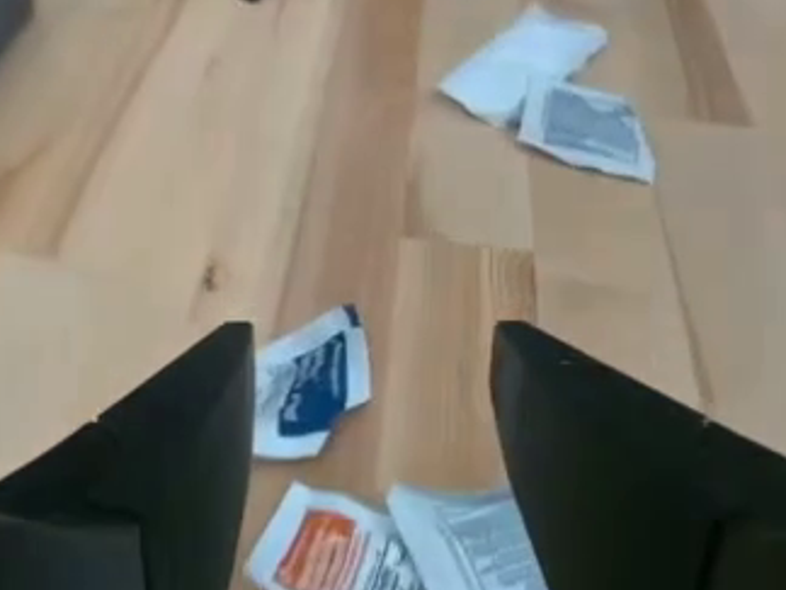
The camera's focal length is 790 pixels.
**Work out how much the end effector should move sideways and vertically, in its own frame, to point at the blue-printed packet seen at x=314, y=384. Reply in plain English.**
To center the blue-printed packet seen at x=314, y=384 on the tool axis, the gripper moves 0.8 cm to the left and 5.8 cm down.

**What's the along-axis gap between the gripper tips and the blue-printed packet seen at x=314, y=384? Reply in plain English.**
For the fingertips to be even with the blue-printed packet seen at x=314, y=384, the arm must advance 9.0 cm.

